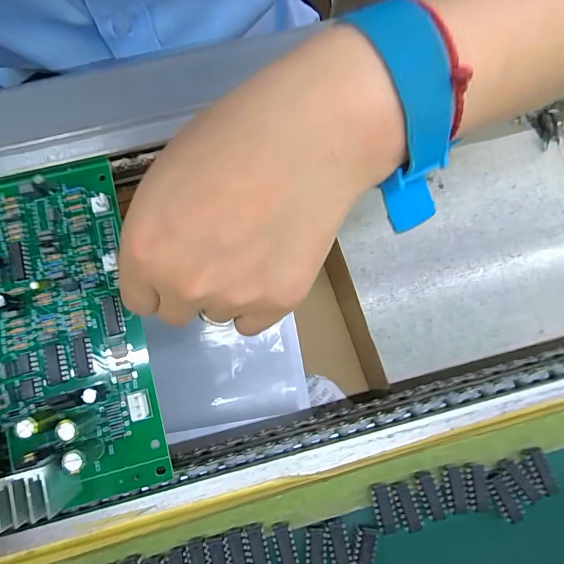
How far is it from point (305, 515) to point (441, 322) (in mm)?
192

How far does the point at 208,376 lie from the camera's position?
29.0 centimetres

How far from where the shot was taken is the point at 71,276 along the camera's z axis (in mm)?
191

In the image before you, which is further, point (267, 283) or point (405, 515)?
point (405, 515)

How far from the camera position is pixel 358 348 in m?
0.292

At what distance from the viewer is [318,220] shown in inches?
5.29

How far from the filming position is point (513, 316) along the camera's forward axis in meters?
0.316

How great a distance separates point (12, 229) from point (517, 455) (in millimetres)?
263

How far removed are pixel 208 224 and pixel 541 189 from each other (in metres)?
0.317

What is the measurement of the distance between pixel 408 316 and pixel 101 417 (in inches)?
8.84

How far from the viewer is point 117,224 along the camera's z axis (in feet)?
0.649

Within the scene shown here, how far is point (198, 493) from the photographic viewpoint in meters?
0.177

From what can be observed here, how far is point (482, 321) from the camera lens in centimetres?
31.3

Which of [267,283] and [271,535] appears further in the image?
[271,535]

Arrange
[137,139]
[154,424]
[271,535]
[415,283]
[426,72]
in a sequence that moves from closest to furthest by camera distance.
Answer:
[426,72]
[271,535]
[154,424]
[137,139]
[415,283]

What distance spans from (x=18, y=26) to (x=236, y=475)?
257mm

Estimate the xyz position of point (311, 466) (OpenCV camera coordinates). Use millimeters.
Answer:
(13, 84, 182)

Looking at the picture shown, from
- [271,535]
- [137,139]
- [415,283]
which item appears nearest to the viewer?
[271,535]

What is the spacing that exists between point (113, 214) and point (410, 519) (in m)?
0.196

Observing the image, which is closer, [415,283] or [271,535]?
[271,535]

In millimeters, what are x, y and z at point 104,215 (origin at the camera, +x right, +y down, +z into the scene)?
(-92, -35, 197)

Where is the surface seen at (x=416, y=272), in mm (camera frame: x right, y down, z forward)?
(105, -8, 314)

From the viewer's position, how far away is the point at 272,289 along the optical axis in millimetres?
142
